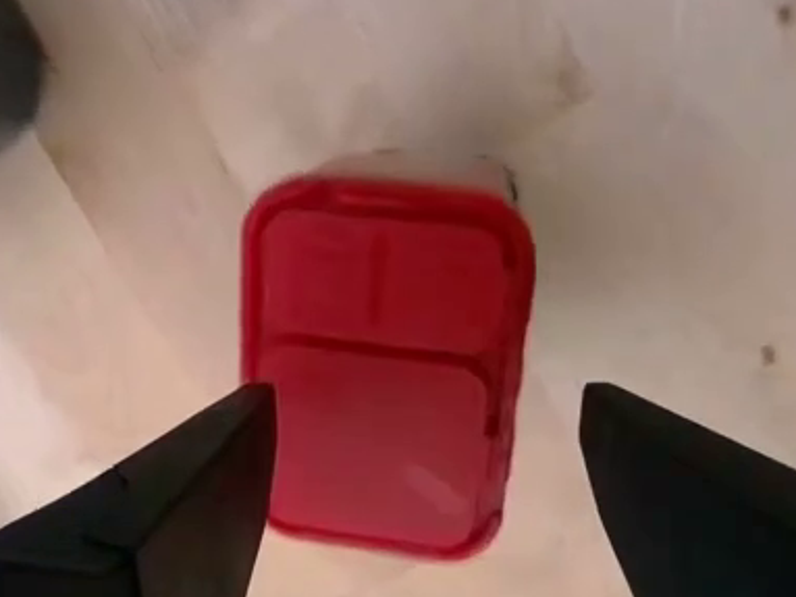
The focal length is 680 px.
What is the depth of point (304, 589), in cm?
22.2
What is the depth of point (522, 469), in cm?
19.8
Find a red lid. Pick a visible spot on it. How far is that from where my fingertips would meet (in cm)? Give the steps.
Where the fingertips would meet: at (437, 409), depth ~ 11.0 cm
Red lid: at (391, 271), depth ~ 10.5 cm
Forward = object depth - fingertip depth = 10.5 - 11.0 = -0.5 cm
Right of the fingertips ~ -0.8 cm
Down from the fingertips ~ -2.2 cm
Distance = sqrt(forward**2 + right**2 + down**2) = sqrt((-0.5)**2 + (-0.8)**2 + (-2.2)**2) = 2.4 cm
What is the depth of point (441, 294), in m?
0.105
